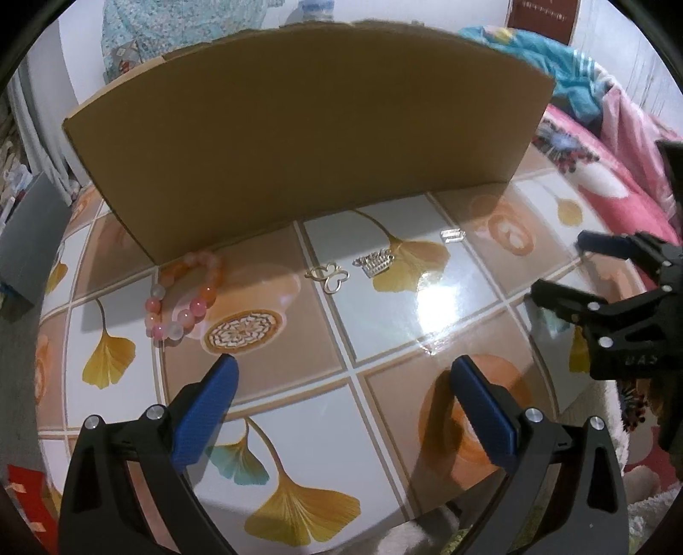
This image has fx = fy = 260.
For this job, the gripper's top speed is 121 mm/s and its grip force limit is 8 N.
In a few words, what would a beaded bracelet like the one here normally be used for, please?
Wearing on the wrist as jewellery
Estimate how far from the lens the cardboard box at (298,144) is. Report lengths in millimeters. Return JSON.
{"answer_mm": 111}
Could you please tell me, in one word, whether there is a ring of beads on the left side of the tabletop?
Yes
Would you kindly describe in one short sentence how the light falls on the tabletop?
A bright patch of glare reflects off the glossy surface right of centre.
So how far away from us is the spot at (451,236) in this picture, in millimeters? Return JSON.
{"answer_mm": 156}
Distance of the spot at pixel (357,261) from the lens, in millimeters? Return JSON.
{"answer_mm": 145}
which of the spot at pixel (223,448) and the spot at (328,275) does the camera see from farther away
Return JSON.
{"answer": "spot at (328,275)"}
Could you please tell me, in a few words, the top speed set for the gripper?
121 mm/s
